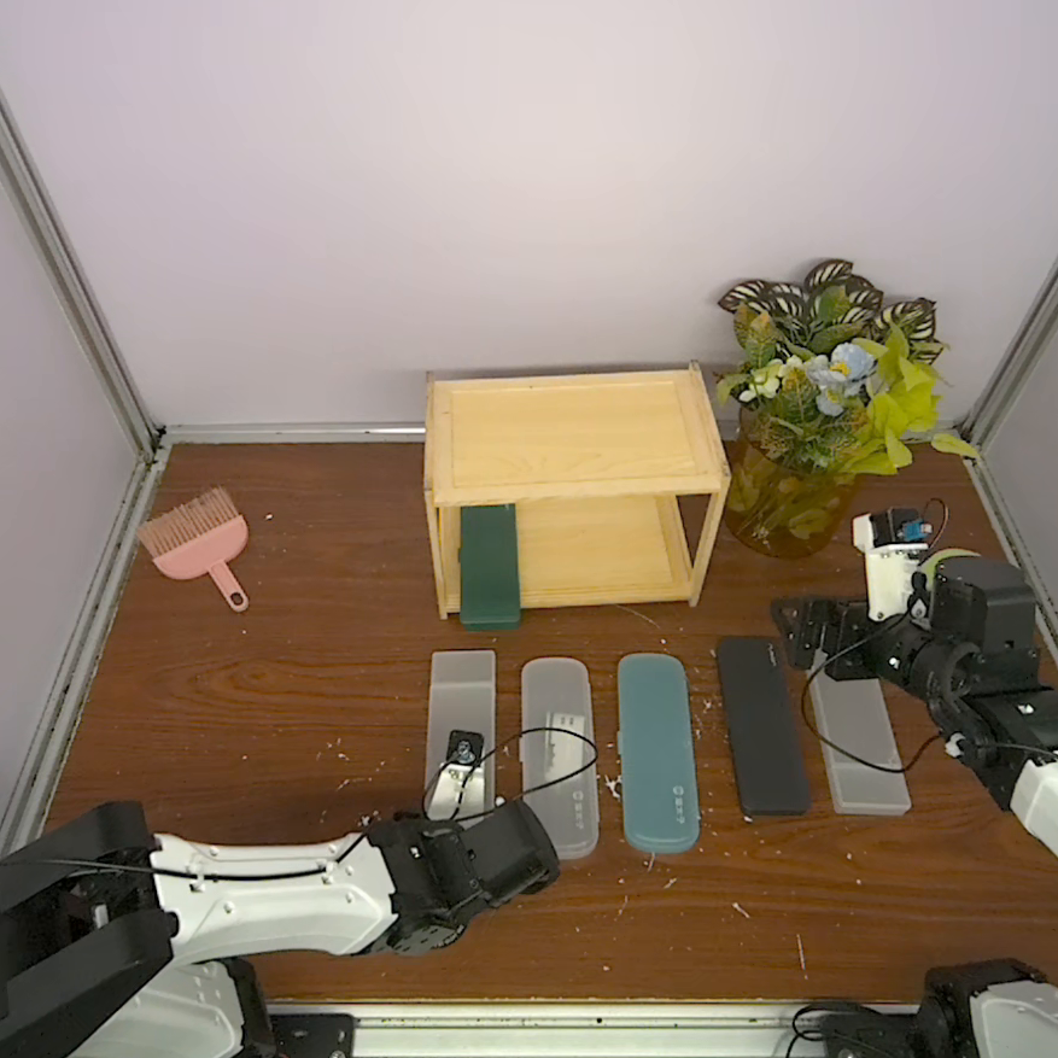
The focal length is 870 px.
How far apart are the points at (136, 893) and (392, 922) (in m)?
0.178
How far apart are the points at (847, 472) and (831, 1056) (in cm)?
56.4
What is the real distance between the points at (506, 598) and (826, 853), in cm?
42.2
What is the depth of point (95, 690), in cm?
99.0
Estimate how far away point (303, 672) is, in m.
0.997
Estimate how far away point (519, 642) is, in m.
1.018
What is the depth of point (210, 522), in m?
1.132
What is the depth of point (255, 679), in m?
0.999
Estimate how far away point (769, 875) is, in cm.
84.8
